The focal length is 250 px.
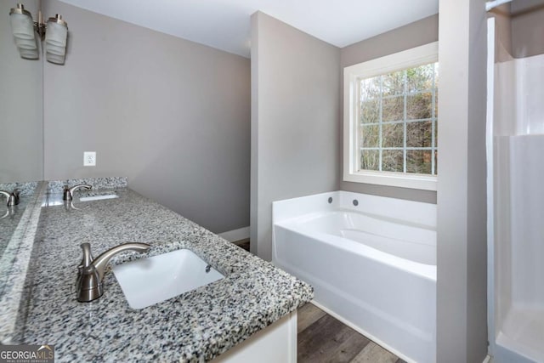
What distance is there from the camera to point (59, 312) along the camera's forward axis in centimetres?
54

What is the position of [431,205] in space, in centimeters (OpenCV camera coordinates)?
(142, 21, 226)

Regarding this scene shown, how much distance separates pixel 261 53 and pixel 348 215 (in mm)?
1816

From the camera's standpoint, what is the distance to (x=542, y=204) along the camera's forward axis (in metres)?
1.47

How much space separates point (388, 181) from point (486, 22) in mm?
1478

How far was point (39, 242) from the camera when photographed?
36.7 inches

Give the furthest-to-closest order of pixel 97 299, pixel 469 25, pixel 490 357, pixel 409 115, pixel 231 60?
pixel 231 60, pixel 409 115, pixel 490 357, pixel 469 25, pixel 97 299

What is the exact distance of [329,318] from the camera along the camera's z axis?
1827 mm

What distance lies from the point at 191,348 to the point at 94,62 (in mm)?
2529

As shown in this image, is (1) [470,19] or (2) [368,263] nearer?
(1) [470,19]

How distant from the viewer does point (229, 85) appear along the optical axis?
3.04 metres

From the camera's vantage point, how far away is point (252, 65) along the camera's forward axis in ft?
7.23

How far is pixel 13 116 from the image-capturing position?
1359mm

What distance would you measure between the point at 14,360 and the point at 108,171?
217 cm

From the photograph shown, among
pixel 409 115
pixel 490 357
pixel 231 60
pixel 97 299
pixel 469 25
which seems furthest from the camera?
pixel 231 60

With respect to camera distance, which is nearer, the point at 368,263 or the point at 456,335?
the point at 456,335

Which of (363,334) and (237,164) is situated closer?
(363,334)

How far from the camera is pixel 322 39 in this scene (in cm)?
265

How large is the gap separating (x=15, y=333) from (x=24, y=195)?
130 cm

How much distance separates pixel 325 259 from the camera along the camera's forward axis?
190 cm

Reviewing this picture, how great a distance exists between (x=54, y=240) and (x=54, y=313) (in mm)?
562

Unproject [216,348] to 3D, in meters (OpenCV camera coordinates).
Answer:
(-0.10, 0.31, 0.47)

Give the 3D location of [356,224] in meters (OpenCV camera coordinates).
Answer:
(0.90, 0.45, 2.68)
